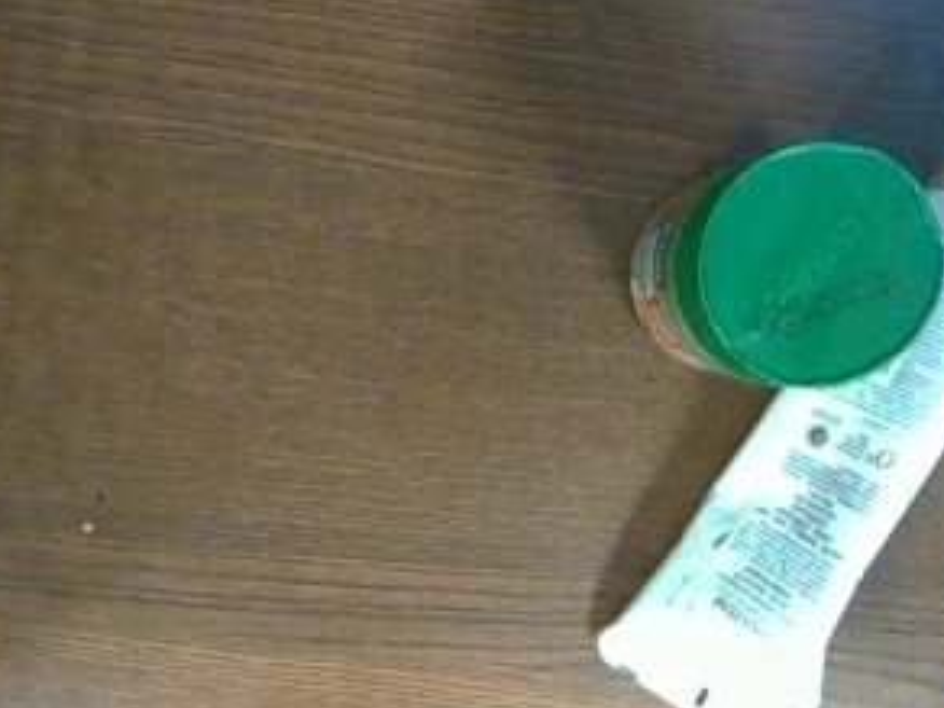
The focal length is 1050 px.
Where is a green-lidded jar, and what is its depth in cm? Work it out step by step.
Pixel: (793, 257)
Endpoints: (752, 163), (825, 384)
Span in pixels = sqrt((825 - 752)^2 + (384 - 163)^2) = 233 px
True span ≈ 6.2 cm
Depth = focal length * true span / span in pixels = 1050 * 6.2 / 233 = 27.9 cm
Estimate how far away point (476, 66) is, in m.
0.355
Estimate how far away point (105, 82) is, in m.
0.357
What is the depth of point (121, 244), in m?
0.363
